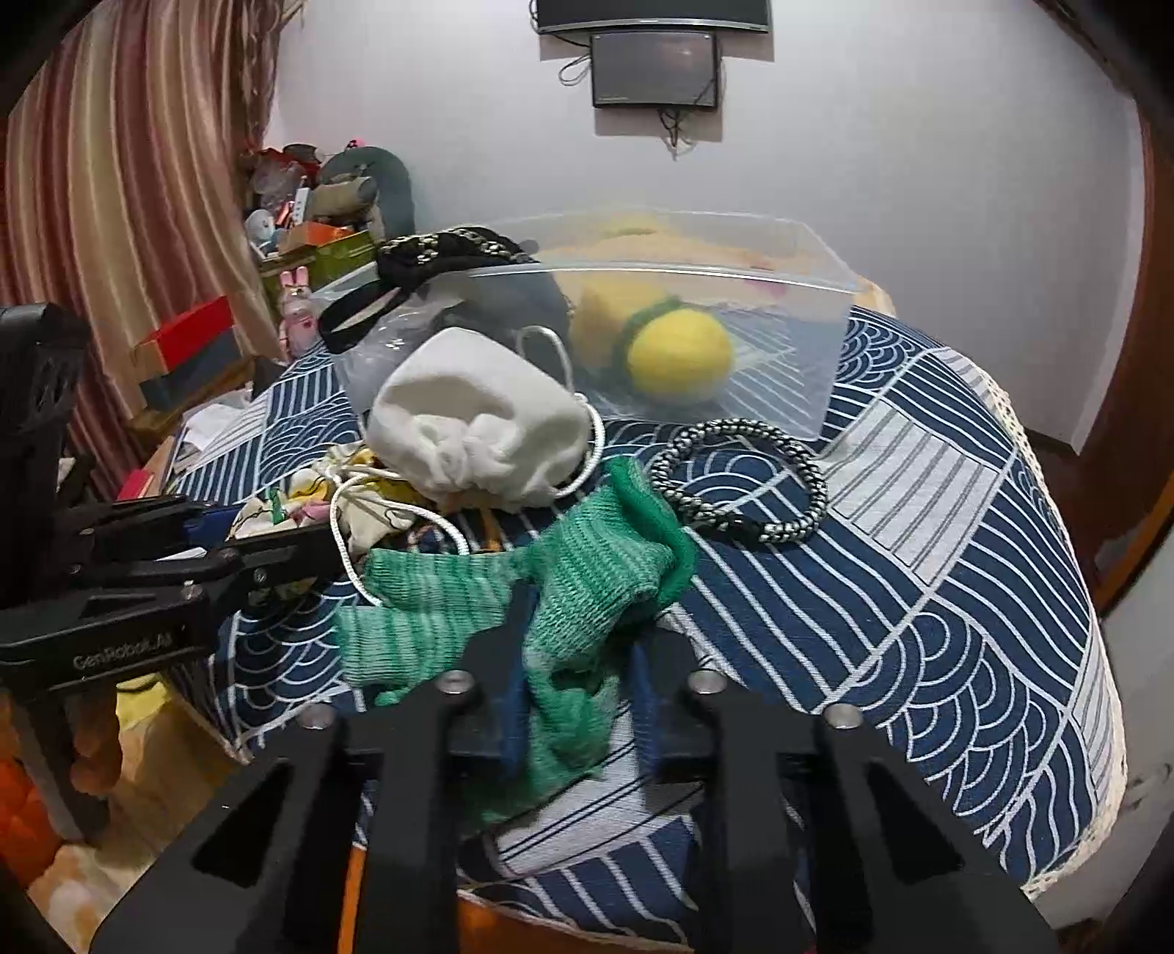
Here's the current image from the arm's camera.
1. Depth-wise, the yellow plush toy or the white drawstring pouch: which comes first? Reply in plain English.
The white drawstring pouch, it seems.
2. What does the white drawstring pouch measure across? Reply in plain English.
About 7.1 cm across.
3. How much distance lies between the green knitted cloth at (588, 580) and the yellow plush toy at (679, 353), point to point? Reply in plain English.
My estimate is 10.7 cm.
